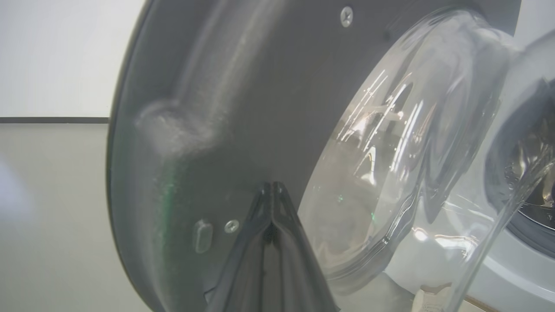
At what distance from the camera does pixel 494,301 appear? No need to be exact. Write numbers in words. Thirty-eight centimetres.
